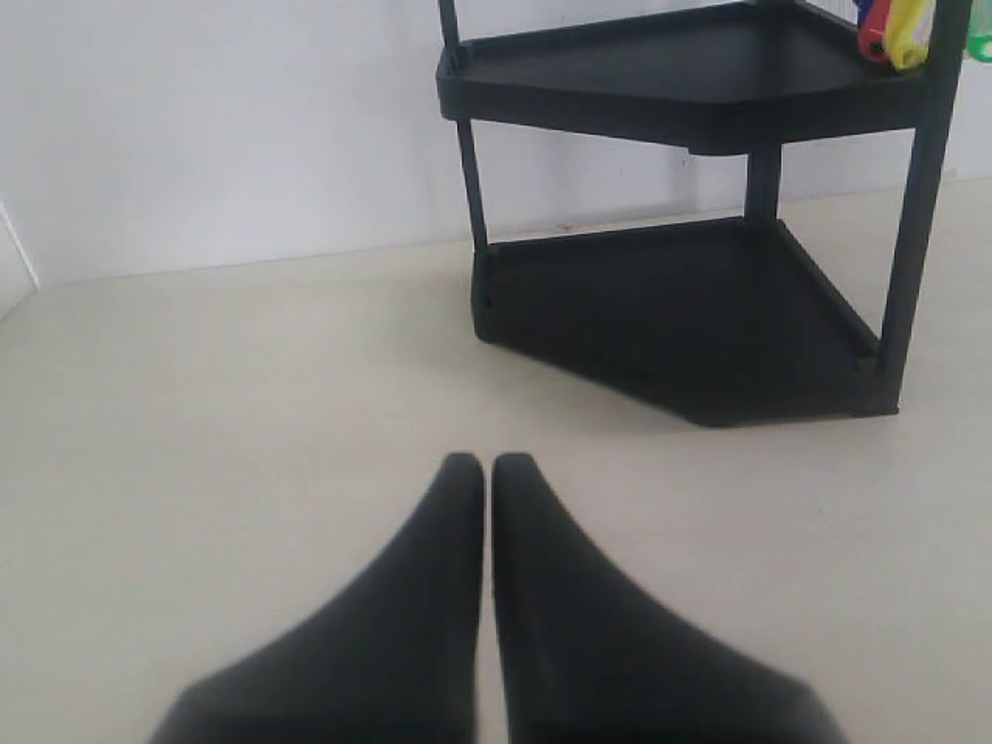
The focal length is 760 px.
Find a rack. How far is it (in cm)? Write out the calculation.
Pixel: (682, 309)
Endpoints: (470, 213), (932, 213)
Apparent size = 932 - 470 = 462 px
Actual size ≈ 29.3 cm
Depth = focal length * actual size / apparent size = 760 * 29.3 / 462 = 48.2 cm
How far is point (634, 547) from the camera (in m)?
0.363
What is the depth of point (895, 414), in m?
0.421
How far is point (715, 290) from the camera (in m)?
0.535
